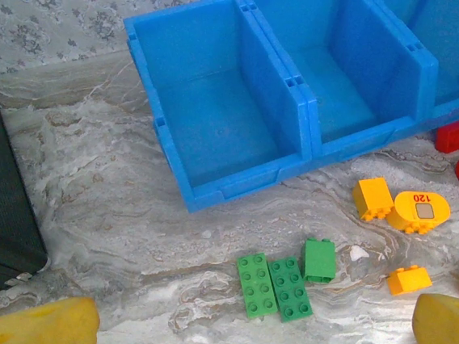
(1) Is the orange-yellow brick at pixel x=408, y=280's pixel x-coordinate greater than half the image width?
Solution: yes
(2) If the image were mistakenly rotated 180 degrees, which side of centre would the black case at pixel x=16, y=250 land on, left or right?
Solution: right
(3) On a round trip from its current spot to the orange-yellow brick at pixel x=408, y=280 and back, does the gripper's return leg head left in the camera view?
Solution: yes
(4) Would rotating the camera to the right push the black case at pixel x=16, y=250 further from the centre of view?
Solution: yes
